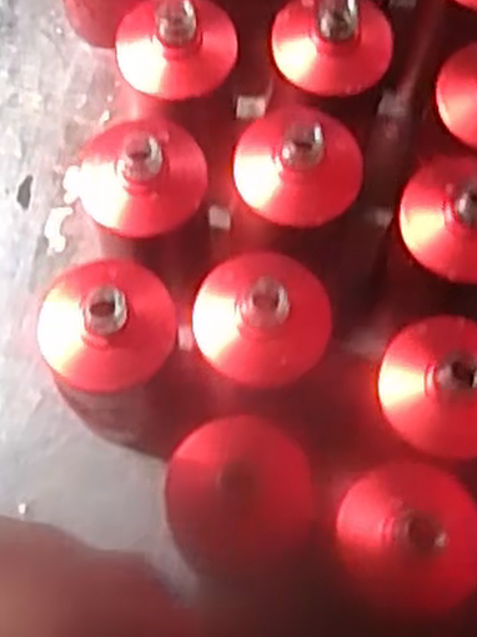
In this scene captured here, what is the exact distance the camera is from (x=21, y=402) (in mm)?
758

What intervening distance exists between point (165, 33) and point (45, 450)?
322 millimetres

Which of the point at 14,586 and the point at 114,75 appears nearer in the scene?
the point at 14,586

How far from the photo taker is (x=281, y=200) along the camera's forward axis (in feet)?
2.060

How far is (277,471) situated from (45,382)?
0.243 m

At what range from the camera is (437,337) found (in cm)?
60.6

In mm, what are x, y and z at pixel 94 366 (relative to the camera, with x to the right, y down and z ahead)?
(-87, 28, 601)

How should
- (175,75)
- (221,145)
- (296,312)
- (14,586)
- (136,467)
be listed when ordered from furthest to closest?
(221,145), (136,467), (175,75), (296,312), (14,586)

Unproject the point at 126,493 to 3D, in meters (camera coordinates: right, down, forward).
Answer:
(-0.083, 0.128, 0.756)

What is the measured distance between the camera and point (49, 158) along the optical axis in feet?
2.692

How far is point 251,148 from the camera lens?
2.113 feet

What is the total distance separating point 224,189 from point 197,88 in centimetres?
16.1

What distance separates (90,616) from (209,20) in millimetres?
391

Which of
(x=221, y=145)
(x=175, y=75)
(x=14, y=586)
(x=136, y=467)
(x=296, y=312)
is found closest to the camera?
(x=14, y=586)

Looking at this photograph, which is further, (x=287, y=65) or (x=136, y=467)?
(x=136, y=467)

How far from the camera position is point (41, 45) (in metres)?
0.855

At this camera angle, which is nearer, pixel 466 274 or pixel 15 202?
pixel 466 274

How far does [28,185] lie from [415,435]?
0.395 metres

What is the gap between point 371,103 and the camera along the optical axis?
2.705ft

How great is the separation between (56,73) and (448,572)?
1.699 feet

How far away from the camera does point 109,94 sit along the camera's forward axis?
33.08 inches

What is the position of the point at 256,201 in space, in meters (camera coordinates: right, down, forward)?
(0.012, -0.075, 0.635)

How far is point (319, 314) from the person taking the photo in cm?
59.0
